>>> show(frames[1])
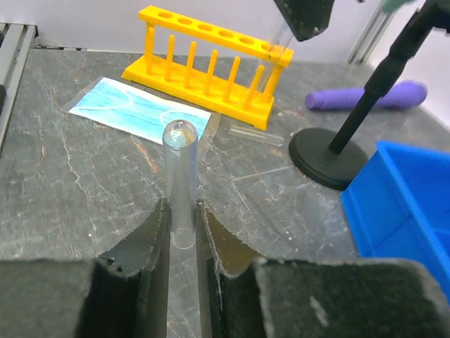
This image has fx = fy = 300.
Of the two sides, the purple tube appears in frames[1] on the right.
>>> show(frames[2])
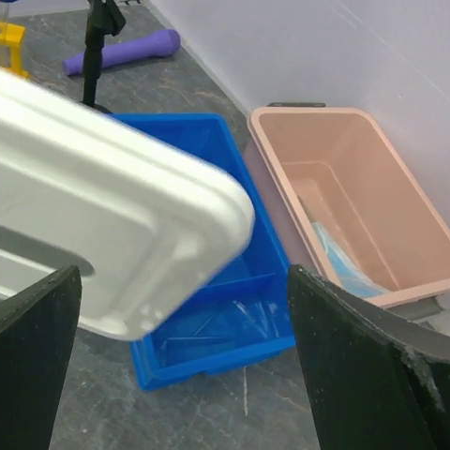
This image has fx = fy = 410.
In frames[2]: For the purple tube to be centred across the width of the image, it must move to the right.
